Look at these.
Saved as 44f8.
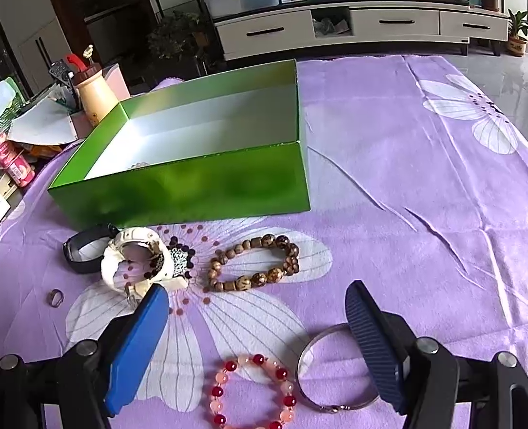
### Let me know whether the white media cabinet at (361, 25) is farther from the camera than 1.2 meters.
Yes.

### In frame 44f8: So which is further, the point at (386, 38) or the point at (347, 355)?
The point at (386, 38).

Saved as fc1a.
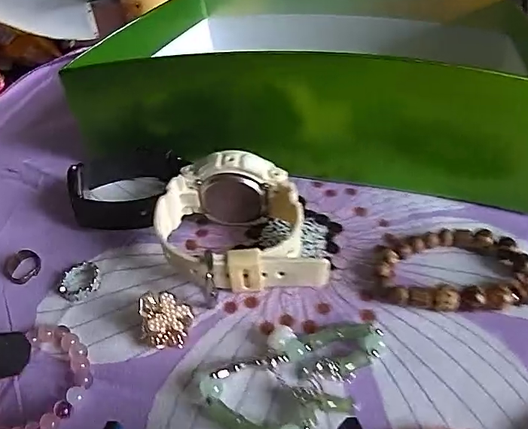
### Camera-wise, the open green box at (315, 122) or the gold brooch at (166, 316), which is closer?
The gold brooch is in front.

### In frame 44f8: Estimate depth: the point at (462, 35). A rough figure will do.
It's about 1.4 meters away.

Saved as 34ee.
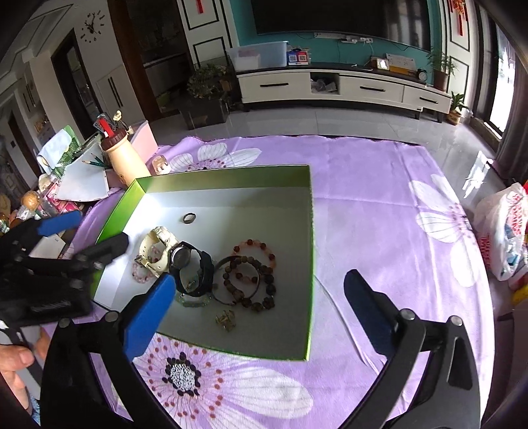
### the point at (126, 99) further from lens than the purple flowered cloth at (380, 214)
Yes.

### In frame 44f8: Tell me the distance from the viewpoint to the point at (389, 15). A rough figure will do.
Roughly 1.4 meters.

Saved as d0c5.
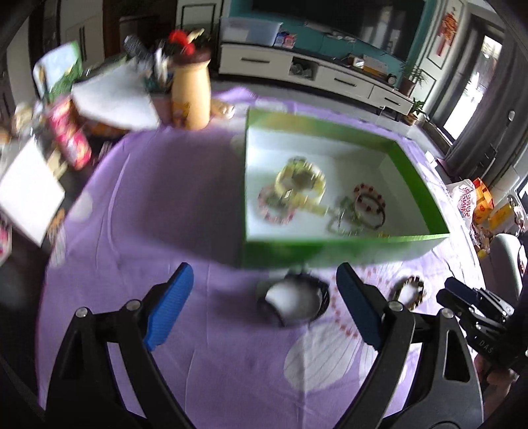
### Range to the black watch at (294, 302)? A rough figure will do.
The black watch at (294, 302) sits about 0.2 meters away.

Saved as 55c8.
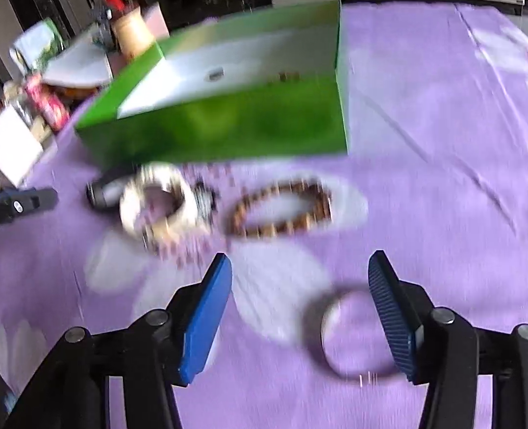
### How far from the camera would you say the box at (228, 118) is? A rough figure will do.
That's 0.2 meters.

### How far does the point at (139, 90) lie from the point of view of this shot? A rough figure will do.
I'd estimate 0.4 meters.

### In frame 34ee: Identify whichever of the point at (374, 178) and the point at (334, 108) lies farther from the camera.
I think the point at (334, 108).

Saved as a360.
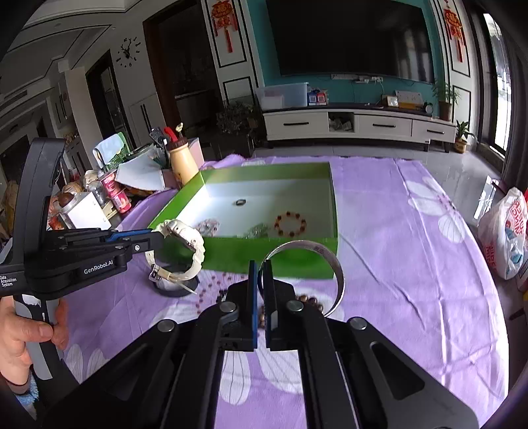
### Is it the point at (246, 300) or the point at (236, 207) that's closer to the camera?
Looks like the point at (246, 300).

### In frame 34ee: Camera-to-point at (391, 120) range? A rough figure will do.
1.3 meters, roughly.

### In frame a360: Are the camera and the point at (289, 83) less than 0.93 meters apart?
No.

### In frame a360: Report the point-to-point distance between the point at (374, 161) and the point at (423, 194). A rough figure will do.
Around 0.2 meters.

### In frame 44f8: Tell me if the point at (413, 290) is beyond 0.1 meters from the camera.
Yes.

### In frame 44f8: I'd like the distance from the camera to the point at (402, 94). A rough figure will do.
Around 0.4 meters.

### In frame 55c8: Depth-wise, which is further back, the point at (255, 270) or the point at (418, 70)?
The point at (418, 70), by depth.

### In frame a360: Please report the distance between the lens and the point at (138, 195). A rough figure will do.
Estimated at 0.6 meters.

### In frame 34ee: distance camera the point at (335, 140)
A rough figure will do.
Roughly 0.4 meters.

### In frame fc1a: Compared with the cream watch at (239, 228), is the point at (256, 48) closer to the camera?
No.

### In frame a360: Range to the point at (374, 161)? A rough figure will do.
About 0.5 meters from the camera.

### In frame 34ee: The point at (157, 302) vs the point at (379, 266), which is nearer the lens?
The point at (157, 302) is closest.

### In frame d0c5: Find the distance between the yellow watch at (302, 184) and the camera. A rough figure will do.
That's 0.3 meters.

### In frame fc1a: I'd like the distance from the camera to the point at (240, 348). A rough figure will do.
0.2 meters or so.

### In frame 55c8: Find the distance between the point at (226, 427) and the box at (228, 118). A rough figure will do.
Roughly 0.2 meters in a straight line.

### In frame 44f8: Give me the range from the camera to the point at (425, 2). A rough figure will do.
Close to 1.3 meters.

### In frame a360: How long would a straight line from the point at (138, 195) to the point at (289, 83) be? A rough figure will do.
Roughly 1.9 meters in a straight line.

